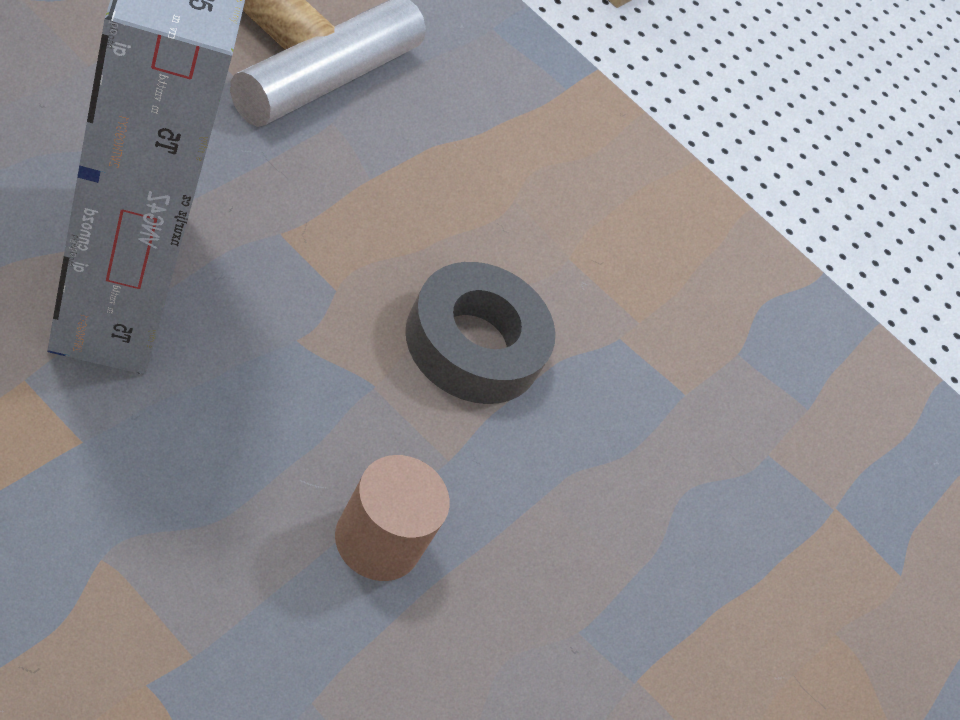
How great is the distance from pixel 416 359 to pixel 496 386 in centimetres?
3.8

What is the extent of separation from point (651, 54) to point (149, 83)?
60.41 inches

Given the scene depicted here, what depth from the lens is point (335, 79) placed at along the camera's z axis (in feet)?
2.242

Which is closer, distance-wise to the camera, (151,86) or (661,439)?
(151,86)

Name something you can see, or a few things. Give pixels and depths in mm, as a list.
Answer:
- box (139, 173): 480 mm
- cylinder (391, 517): 530 mm

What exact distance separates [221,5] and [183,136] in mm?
45

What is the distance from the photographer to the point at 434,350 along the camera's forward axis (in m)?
0.607

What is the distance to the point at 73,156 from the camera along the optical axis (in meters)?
0.624

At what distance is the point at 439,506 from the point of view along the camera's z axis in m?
0.539

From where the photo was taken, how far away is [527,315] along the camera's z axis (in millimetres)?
634

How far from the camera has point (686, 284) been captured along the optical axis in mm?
707

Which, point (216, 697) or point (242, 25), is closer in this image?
point (216, 697)

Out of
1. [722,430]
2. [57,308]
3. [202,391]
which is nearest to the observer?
[57,308]

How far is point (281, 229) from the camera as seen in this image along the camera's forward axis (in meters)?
0.640

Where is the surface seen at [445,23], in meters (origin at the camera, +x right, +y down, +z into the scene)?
(-0.018, -0.180, 0.760)

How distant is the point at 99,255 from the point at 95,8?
216 millimetres

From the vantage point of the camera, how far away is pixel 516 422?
62.2 centimetres

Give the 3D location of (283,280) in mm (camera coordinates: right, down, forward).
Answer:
(-86, -35, 624)
